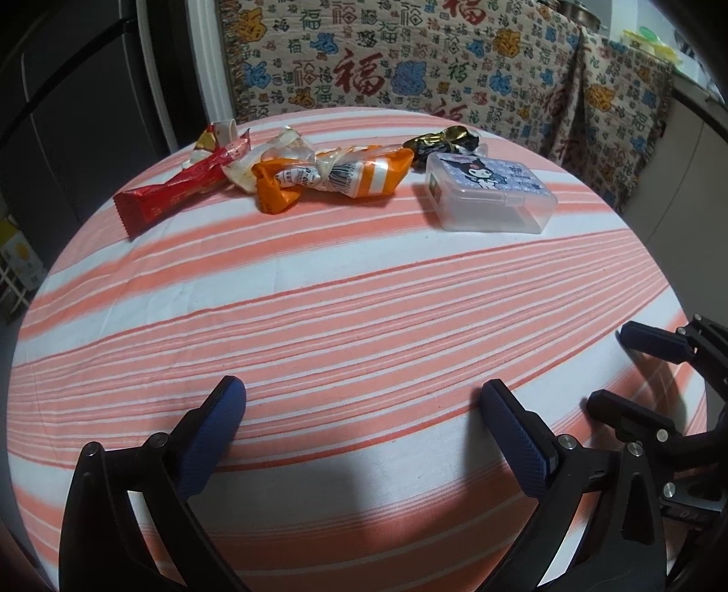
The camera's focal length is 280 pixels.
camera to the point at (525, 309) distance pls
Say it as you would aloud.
thirteen centimetres
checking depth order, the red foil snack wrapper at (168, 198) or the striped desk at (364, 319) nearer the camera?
the striped desk
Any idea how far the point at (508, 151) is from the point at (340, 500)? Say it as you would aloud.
thirty-six centimetres
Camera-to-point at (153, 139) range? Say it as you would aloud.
forty-four centimetres
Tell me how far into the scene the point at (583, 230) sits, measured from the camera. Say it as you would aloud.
eighteen centimetres
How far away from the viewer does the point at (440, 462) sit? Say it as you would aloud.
nine centimetres
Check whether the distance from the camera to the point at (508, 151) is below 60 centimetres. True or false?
true
